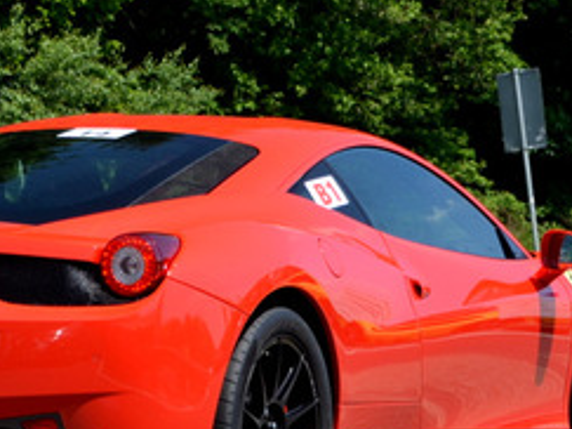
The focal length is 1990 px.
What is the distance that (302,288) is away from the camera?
5.65 meters

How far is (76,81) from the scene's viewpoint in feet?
87.7

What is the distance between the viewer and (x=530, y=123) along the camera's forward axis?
78.3 ft

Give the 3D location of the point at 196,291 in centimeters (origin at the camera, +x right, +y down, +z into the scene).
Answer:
(-23, 20, 521)

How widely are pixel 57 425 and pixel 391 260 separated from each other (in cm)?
163

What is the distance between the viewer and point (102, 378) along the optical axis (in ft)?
16.5

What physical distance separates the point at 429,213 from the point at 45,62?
66.2ft

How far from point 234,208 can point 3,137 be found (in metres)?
1.17

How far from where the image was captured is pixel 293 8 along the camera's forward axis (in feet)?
112

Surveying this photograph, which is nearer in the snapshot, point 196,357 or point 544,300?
point 196,357

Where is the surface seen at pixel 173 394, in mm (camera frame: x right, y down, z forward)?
(-292, 465, 5137)

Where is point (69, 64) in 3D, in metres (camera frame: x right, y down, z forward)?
(-2.95, -2.04, 26.95)

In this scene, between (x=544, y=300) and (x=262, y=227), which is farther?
(x=544, y=300)

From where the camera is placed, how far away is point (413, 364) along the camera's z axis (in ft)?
20.6

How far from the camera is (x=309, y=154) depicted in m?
6.37

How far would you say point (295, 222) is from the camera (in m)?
5.89

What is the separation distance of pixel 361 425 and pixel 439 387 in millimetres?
577

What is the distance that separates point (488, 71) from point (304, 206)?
2922 centimetres

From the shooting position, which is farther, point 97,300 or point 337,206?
point 337,206

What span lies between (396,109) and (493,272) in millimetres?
27700

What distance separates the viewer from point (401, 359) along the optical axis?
20.3ft
